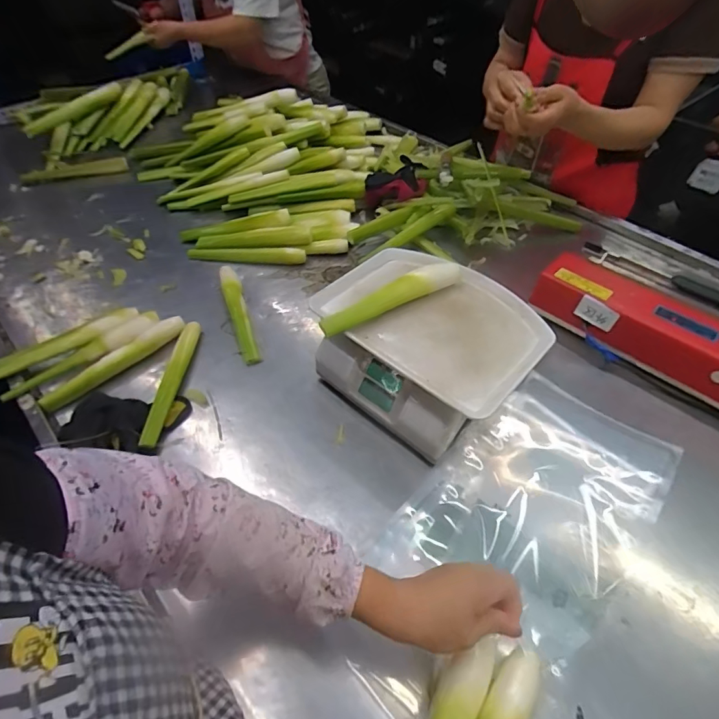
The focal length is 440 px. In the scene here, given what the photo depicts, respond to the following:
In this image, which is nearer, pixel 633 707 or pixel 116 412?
pixel 633 707

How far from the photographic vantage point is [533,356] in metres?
0.57

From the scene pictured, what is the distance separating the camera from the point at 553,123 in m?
0.71

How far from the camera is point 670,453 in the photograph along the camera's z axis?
53.3 cm

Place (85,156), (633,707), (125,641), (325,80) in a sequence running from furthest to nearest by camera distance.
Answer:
(325,80) → (85,156) → (633,707) → (125,641)

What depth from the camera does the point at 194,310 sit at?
79.4 centimetres

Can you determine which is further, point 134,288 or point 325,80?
point 325,80

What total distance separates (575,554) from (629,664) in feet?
0.36

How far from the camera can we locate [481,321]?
612 mm

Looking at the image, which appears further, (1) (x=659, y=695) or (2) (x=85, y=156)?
(2) (x=85, y=156)

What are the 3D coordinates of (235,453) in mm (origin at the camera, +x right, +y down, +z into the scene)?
(-172, 130, 612)

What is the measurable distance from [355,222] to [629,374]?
0.58m

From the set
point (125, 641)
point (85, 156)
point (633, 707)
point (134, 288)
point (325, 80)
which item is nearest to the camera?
point (125, 641)

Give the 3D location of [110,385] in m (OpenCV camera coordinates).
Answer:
(-0.387, 0.040, 0.690)

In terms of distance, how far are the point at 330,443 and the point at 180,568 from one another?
0.941 ft

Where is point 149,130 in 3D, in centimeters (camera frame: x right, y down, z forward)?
(-63.8, -69.7, 134.9)

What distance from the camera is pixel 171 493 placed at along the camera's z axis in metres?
0.35

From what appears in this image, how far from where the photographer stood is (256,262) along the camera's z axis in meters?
0.88

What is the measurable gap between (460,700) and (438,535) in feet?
0.57

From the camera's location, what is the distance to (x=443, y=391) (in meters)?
0.54

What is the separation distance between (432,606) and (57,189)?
122.2 centimetres

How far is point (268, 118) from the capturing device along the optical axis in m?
1.06

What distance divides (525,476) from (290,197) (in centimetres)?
74.7
